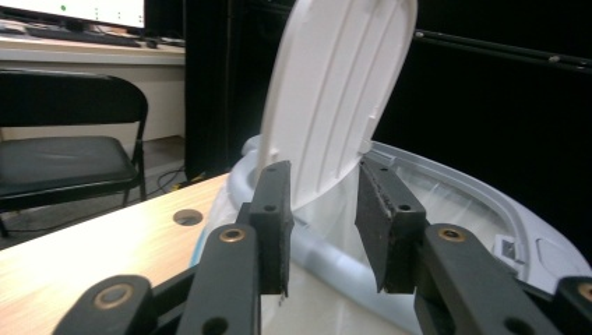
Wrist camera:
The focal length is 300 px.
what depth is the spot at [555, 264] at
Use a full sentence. The distance between the lens and the spot at [555, 264] is 6.7 inches.
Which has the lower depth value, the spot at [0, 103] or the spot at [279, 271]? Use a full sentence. Of the spot at [0, 103] and the spot at [279, 271], nearest the camera position is the spot at [279, 271].
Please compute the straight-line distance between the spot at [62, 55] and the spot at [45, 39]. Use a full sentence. distance from the spot at [62, 55] to the spot at [45, 39] is roughly 4.3 inches
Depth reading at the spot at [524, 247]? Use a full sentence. Looking through the camera, the spot at [524, 247] is about 7.1 inches away.
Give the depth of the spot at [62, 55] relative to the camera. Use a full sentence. The distance from the camera to the spot at [62, 55] is 49.9 inches.
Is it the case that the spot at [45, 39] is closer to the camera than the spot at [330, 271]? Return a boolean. false
